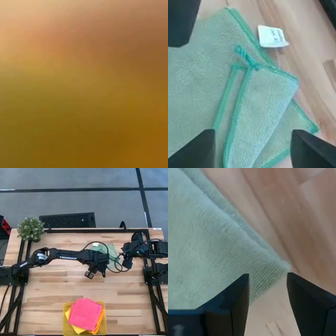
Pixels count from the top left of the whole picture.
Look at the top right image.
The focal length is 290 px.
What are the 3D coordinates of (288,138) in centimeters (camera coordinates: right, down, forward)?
(4.1, 6.2, 33.8)

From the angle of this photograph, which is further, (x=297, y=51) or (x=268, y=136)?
(x=297, y=51)

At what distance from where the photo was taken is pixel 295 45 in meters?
0.395

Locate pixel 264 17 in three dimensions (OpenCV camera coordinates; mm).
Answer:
(16, -90, 398)

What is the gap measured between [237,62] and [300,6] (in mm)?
140

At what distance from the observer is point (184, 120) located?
1.012 feet

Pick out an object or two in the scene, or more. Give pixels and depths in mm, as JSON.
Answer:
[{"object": "white tag", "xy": [272, 36], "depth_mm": 386}]

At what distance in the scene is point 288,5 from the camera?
0.419 metres

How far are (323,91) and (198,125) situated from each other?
0.550 feet

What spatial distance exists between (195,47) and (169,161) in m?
0.283

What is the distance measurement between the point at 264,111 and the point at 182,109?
0.096 meters

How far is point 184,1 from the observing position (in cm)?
19.3

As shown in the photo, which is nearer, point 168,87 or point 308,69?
point 168,87

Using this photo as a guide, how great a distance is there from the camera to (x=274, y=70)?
367 millimetres

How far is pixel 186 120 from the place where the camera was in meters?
0.309

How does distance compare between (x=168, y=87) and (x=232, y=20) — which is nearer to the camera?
(x=168, y=87)

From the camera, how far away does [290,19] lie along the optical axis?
1.346ft

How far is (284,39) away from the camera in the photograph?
0.392m
